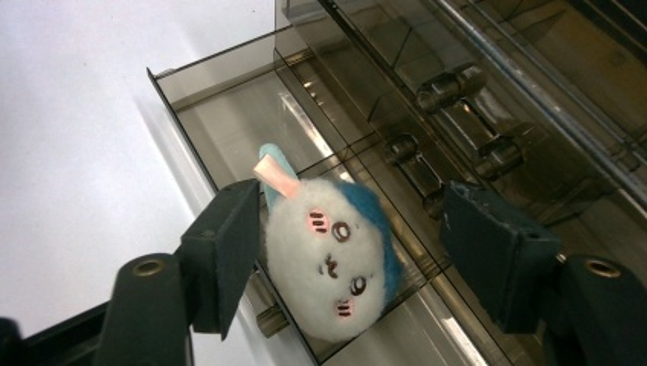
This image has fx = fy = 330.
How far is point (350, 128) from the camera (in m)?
0.190
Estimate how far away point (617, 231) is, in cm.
7.8
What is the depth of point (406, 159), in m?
0.130
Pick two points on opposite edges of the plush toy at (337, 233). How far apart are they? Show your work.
Physical size ≈ 5.1 cm
Edges: (265, 253), (387, 220)
Size in pixels = sqrt((387 - 265)^2 + (253 - 220)^2) = 126 px
